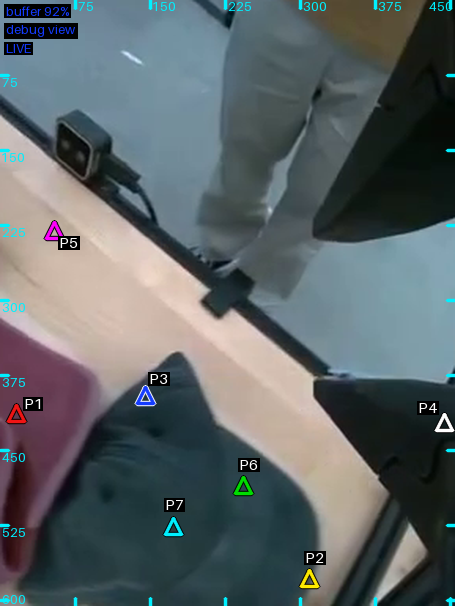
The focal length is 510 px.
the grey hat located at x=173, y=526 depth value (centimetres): 31.0
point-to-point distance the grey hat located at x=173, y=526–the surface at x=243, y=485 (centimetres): 6.3
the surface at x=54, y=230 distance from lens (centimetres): 47.4
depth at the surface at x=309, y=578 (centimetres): 33.7
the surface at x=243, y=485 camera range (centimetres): 35.3
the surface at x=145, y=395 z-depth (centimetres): 37.1
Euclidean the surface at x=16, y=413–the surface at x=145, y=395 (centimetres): 8.9
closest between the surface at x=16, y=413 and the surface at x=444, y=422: surface at x=444, y=422
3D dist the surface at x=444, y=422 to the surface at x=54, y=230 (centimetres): 45.7
